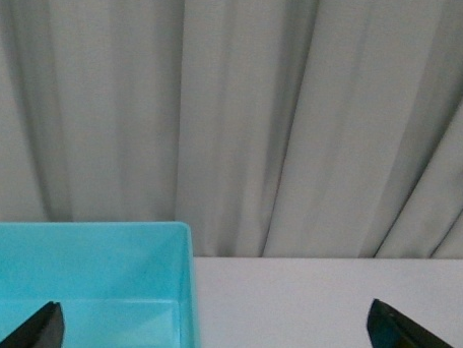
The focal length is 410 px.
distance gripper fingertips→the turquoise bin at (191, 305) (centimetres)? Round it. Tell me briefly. The gap between the jaw tips and the turquoise bin at (191, 305) is about 22 cm.
